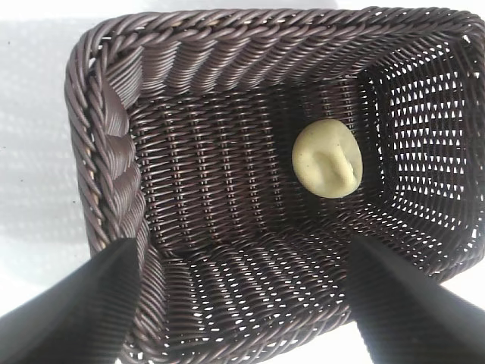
[request] Do you know how wide the egg yolk pastry is?
[reply] 56 mm
[request] In this image, which is closer: the egg yolk pastry or the dark woven basket?
[reply] The dark woven basket
